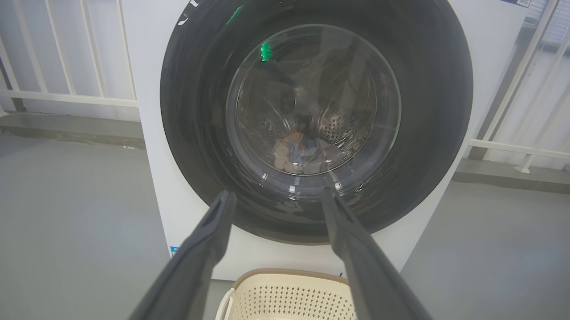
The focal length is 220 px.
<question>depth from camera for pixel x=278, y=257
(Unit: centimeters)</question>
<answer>51.3</answer>
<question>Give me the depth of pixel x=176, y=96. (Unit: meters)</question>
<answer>0.313</answer>
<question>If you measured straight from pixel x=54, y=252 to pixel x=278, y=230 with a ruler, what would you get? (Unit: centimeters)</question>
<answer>66.7</answer>
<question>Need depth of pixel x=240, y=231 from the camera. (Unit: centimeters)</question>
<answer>47.5</answer>
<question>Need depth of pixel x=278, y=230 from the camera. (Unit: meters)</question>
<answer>0.422</answer>
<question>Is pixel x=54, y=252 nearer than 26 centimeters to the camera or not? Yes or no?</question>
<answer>No</answer>
